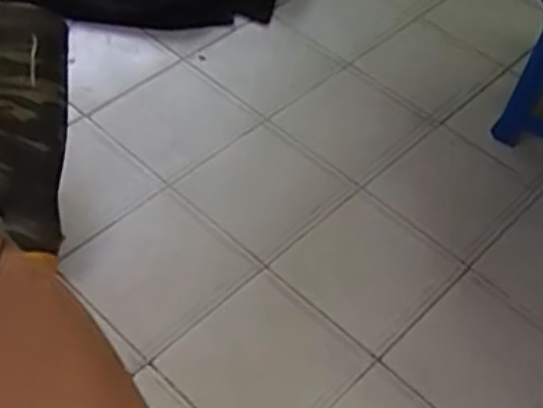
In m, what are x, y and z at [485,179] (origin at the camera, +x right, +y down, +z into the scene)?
(0.332, -0.038, 1.210)

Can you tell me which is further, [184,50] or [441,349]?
[184,50]

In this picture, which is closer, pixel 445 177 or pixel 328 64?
pixel 445 177

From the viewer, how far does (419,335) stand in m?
1.021

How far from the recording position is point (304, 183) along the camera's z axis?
1182mm

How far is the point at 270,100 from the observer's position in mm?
1283

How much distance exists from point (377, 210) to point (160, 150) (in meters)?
0.344

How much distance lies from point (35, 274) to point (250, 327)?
736 mm

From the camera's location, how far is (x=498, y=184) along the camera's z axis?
1196 millimetres

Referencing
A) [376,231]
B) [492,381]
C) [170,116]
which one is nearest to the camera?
[492,381]

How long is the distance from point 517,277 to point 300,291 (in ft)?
1.003

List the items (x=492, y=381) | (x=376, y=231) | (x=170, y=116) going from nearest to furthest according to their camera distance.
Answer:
(x=492, y=381), (x=376, y=231), (x=170, y=116)

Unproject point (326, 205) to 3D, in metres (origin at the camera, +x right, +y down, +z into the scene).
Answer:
(0.081, 0.002, 1.153)

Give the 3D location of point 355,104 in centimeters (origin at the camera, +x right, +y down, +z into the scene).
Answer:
(14.1, -16.6, 131.5)

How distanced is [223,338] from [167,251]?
148 millimetres

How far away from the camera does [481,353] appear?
1.008 metres

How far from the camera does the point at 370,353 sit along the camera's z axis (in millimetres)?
1012

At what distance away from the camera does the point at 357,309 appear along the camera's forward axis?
1.043 m

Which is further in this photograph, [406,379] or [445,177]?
[445,177]

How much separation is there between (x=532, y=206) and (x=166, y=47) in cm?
67.0

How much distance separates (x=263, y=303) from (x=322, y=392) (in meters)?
0.140

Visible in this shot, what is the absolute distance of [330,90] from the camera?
1.319 m

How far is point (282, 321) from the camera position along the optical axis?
3.447 feet
